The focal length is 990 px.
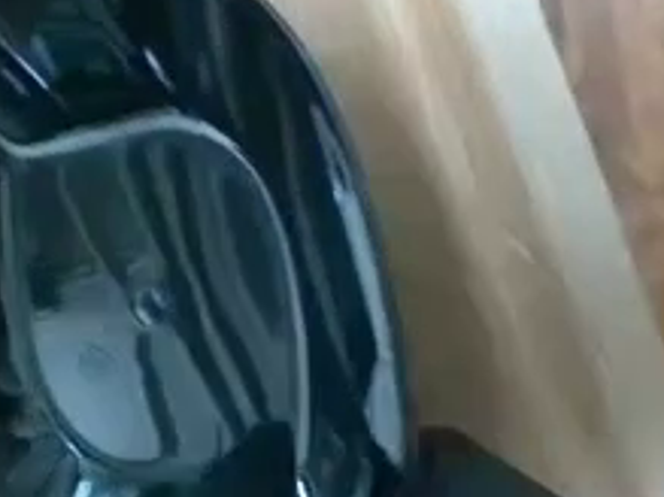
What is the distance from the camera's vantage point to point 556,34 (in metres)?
0.11

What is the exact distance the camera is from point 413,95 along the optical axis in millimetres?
115

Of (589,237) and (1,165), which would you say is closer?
(589,237)

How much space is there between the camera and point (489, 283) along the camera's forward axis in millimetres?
114

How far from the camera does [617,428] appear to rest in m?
0.11

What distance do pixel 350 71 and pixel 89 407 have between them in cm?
5.8

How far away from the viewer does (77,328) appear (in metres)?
0.13

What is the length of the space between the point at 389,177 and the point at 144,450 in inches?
1.99

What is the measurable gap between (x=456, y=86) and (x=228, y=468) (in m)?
0.05

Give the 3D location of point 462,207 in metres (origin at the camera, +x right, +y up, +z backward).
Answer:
(0.015, 0.004, -0.114)

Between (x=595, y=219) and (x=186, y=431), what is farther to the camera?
(x=186, y=431)

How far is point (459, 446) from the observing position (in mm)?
99

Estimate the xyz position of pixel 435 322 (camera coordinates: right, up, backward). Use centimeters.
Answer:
(1.2, -0.9, -11.7)

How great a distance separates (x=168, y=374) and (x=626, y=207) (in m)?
0.06

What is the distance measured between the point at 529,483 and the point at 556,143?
0.04m

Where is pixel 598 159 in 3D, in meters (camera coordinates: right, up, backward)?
(0.028, 0.009, -0.108)

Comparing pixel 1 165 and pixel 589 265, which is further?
pixel 1 165

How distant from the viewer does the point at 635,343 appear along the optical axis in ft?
0.35

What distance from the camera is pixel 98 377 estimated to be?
0.13 meters

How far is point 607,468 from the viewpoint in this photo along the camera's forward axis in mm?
111
